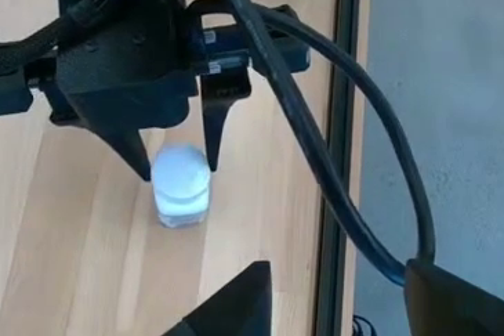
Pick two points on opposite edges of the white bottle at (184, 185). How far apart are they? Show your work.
Real size ≈ 3.7 cm
Edges: (153, 185), (209, 185)
Size in pixels = 209 - 153 = 56 px
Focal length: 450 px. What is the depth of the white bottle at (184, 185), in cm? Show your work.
Depth = focal length * real size / size in pixels = 450 * 3.7 / 56 = 29.7 cm
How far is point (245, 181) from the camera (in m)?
0.401
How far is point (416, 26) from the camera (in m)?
1.514
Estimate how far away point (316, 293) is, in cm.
39.5
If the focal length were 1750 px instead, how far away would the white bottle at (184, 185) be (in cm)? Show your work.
Depth = focal length * real size / size in pixels = 1750 * 3.7 / 56 = 115.6 cm
